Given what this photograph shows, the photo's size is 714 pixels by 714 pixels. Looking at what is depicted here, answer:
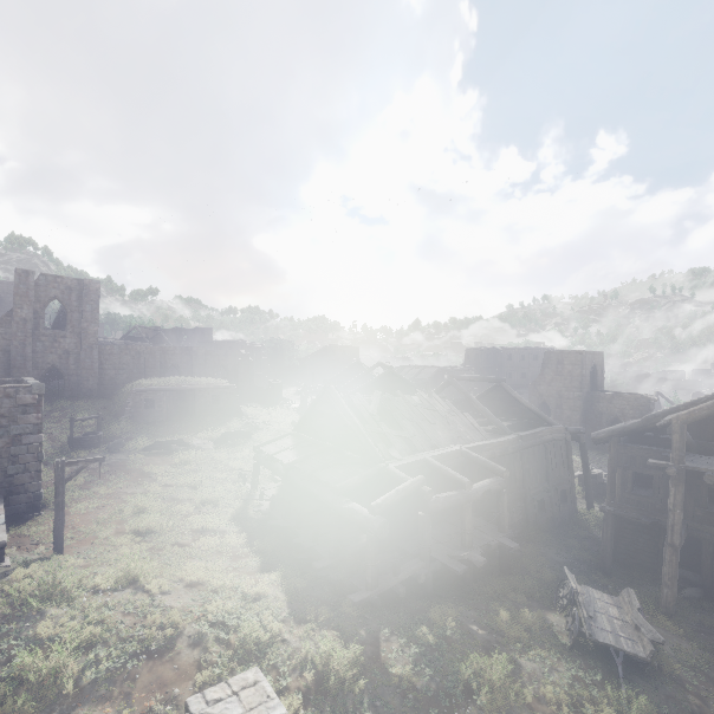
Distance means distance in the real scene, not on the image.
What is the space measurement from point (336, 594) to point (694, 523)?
14.3 metres

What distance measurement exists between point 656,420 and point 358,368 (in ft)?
115

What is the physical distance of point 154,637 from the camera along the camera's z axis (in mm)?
9608

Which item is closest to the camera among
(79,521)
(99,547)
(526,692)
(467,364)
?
(526,692)

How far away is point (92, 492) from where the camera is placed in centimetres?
1906

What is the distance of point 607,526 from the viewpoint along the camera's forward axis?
56.5 feet

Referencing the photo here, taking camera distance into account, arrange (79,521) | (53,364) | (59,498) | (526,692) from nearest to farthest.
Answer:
(526,692) → (59,498) → (79,521) → (53,364)

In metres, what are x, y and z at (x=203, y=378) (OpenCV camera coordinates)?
(-14.53, 2.17, 35.65)

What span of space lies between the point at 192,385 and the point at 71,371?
11.2 m

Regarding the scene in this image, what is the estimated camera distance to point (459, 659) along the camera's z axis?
10.5m

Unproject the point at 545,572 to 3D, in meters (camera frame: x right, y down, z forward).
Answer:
(8.11, 9.33, 16.36)

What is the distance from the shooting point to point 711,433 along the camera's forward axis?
60.0 ft

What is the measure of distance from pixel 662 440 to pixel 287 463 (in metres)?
17.5

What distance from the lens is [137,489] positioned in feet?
67.2

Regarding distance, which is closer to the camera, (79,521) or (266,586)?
(266,586)

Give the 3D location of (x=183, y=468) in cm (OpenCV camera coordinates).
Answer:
(-1111, 722, 2407)

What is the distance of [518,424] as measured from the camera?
80.9ft

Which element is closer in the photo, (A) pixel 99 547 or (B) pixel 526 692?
(B) pixel 526 692

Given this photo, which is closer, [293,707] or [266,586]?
[293,707]

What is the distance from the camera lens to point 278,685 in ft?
29.5

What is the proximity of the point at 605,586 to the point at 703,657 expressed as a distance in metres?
4.22

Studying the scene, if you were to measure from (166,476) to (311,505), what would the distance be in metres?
9.45

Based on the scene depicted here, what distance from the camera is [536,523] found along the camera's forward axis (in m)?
21.2
